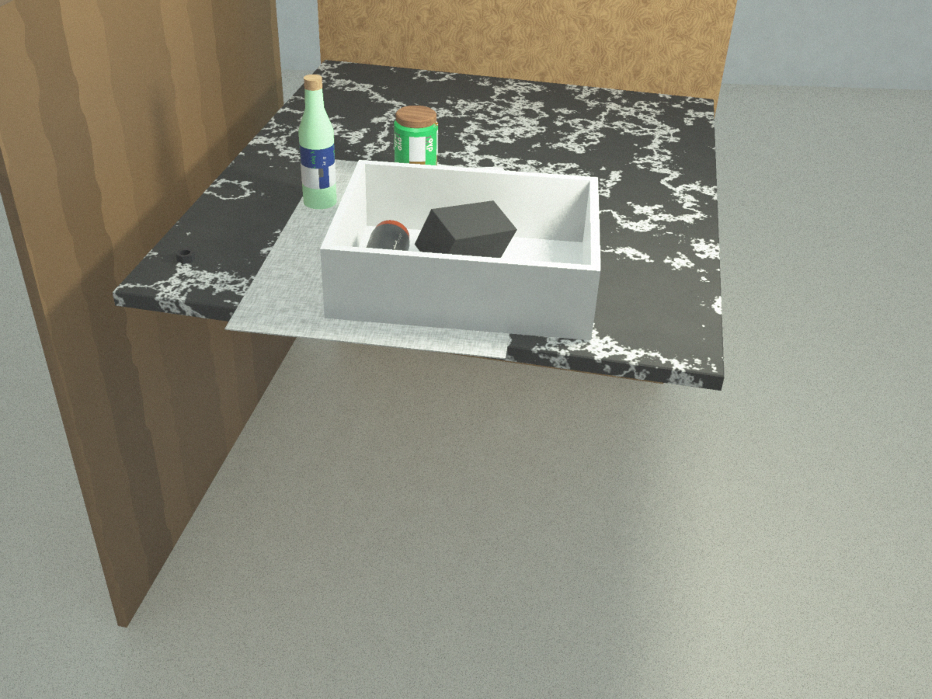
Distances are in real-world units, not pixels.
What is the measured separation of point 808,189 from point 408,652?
2.600 meters

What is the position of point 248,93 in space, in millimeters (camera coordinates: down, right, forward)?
(-588, -501, 2245)

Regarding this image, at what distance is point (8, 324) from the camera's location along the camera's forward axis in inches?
112.61

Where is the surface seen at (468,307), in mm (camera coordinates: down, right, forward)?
(-61, 4, 1431)

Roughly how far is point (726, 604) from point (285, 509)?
3.342ft

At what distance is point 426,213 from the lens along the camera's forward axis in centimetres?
167.1

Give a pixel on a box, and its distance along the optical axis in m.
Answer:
(467,231), 1.502 m

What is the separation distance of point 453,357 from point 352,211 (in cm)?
127.6

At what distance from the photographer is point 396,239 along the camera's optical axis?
60.57 inches

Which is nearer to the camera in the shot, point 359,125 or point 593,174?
point 593,174

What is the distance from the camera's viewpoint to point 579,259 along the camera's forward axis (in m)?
1.627

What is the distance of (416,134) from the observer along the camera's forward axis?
1.737 metres

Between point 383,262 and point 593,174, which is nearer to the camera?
point 383,262

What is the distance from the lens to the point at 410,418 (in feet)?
8.451

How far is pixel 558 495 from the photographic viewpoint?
2.361 meters

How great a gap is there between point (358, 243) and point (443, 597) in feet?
2.816

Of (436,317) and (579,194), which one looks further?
(579,194)

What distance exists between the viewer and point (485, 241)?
5.018 ft
